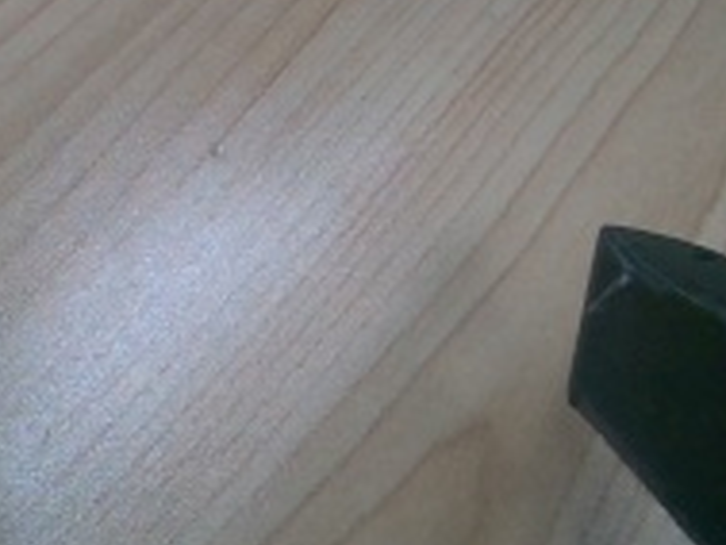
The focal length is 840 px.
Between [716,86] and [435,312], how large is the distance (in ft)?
0.23

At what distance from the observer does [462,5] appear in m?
0.15

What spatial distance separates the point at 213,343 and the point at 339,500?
26mm

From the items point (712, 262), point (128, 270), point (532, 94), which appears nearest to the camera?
point (712, 262)

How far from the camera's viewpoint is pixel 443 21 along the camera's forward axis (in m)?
0.15

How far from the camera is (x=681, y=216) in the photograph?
141 mm

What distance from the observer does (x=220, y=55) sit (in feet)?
0.44

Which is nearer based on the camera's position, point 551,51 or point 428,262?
point 428,262

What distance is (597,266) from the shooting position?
0.10m

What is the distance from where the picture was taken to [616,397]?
9.9 cm

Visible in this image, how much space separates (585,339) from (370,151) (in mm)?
46

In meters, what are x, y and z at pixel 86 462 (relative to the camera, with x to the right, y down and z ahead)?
(-0.035, 0.024, 0.101)

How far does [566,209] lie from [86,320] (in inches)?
2.94

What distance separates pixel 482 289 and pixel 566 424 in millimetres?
22

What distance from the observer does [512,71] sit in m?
0.15

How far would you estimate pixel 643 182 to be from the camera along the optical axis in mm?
142

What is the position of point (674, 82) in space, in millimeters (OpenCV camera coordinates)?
(51, -32, 154)

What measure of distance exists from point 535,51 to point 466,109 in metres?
0.02

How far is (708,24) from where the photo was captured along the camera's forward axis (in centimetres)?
16.2

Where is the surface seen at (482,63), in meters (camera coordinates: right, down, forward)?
(0.019, -0.035, 0.146)

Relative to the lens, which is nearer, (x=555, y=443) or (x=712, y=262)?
(x=712, y=262)

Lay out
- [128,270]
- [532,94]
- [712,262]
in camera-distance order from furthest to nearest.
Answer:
1. [532,94]
2. [128,270]
3. [712,262]
